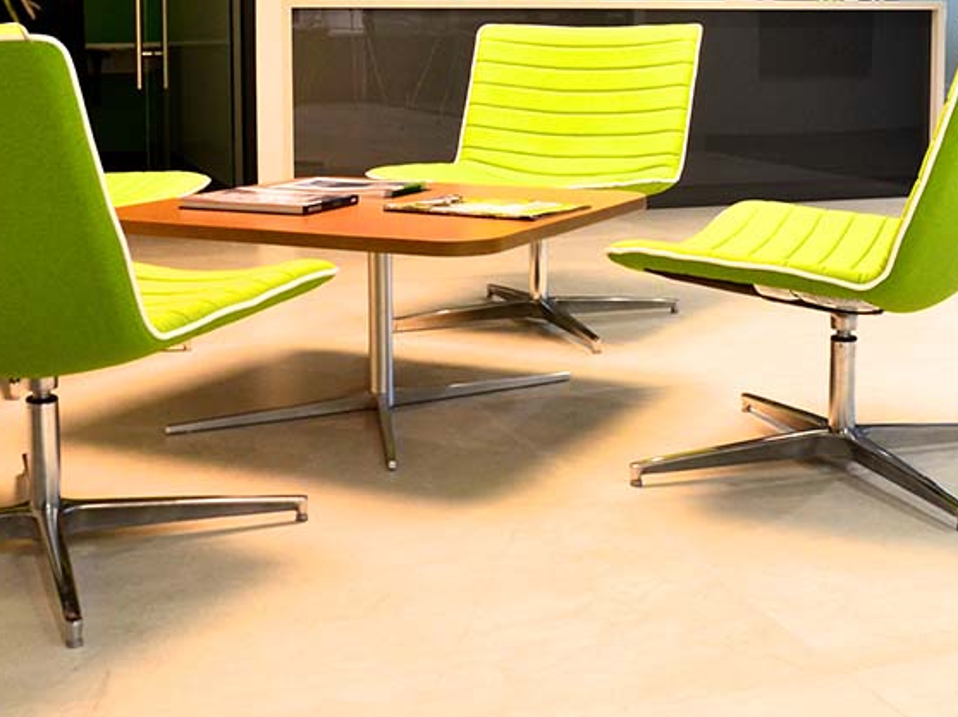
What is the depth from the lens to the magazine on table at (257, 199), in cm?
327.1
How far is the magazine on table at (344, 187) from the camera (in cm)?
370.0
